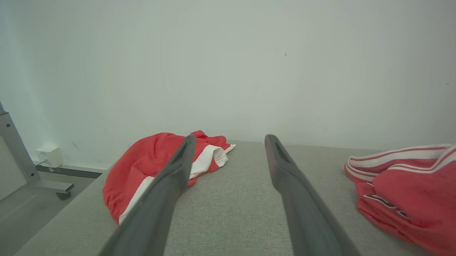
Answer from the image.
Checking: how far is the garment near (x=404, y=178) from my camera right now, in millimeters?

239mm

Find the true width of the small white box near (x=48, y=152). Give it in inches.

3.8in

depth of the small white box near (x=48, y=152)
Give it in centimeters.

72.5cm

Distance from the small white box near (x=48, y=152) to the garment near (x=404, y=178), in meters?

1.156m

